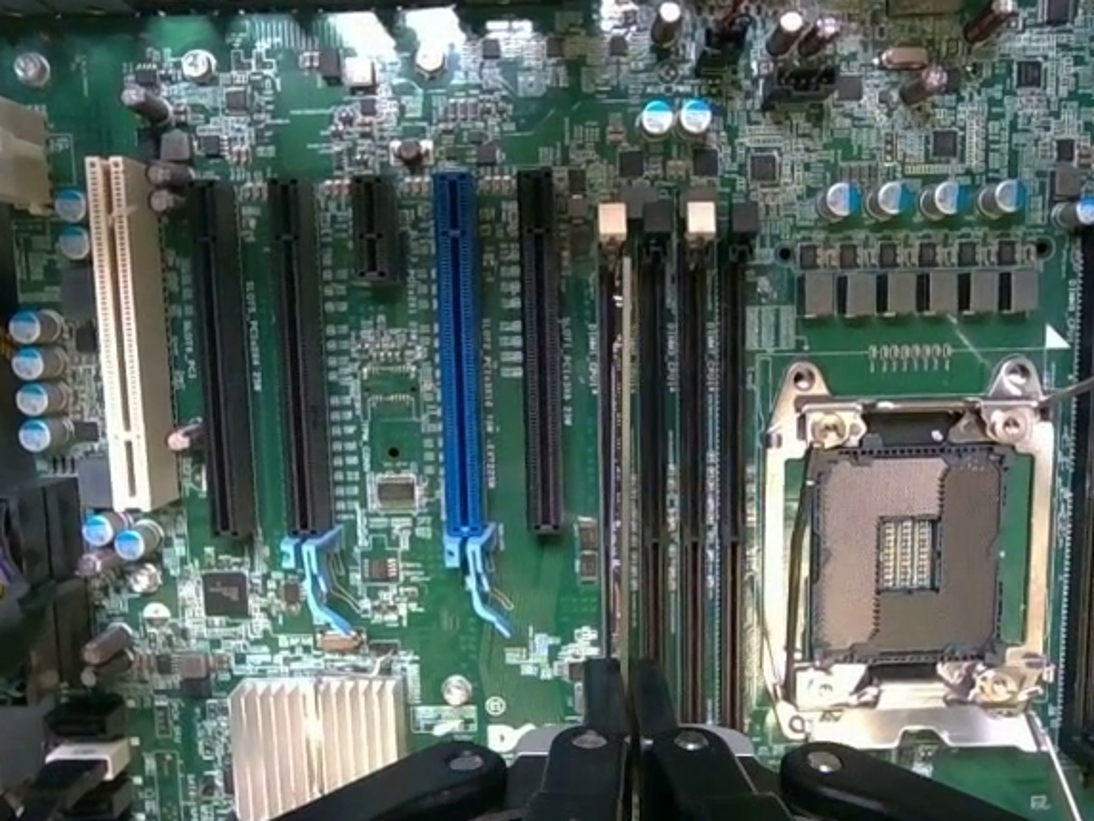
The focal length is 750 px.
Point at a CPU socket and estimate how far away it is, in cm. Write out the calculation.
Position in the image: (905, 547)
Edge pixels: (904, 734), (907, 400)
Size in the image = sqrt((907 - 904)^2 + (734 - 400)^2) = 334 px
Physical size ≈ 8.7 cm
Depth = focal length * physical size / size in the image = 750 * 8.7 / 334 = 19.5 cm
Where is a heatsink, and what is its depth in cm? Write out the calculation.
Position in the image: (319, 737)
Edge pixels: (232, 754), (405, 740)
Size in the image = sqrt((405 - 232)^2 + (754 - 740)^2) = 174 px
Physical size ≈ 4.6 cm
Depth = focal length * physical size / size in the image = 750 * 4.6 / 174 = 19.8 cm
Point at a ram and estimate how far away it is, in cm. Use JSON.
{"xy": [619, 453], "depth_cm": 19.7}
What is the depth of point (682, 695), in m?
0.203
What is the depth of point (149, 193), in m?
0.184
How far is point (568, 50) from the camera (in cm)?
18.9
